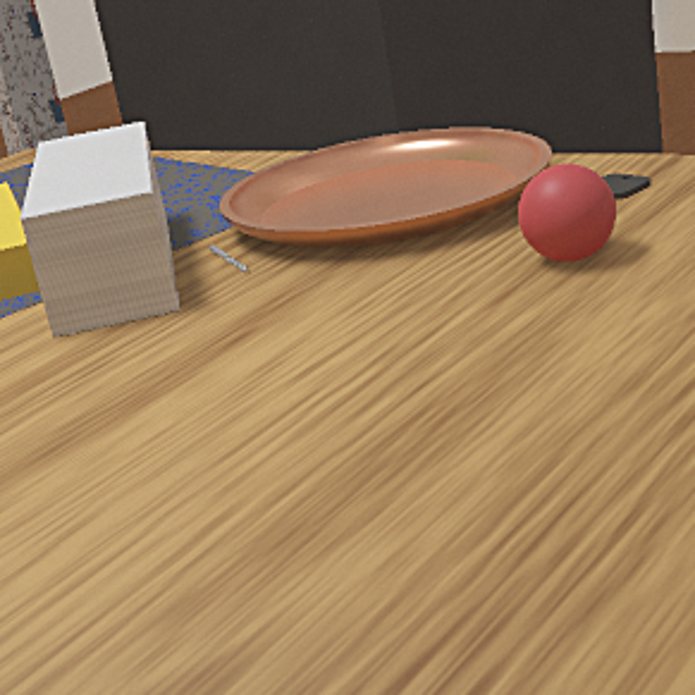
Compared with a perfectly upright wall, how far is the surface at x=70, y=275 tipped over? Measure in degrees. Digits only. 0
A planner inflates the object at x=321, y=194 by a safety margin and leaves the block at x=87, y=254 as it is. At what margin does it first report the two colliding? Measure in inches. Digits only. 1
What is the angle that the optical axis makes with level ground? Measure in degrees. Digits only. 22
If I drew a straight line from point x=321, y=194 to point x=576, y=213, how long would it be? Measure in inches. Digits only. 8
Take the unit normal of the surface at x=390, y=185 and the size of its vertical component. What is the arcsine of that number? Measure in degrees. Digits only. 90
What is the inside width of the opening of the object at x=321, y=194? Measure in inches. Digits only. 6
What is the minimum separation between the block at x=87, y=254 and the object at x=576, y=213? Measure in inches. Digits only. 6
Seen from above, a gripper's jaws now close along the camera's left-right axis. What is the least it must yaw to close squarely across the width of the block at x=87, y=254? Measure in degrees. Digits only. 6
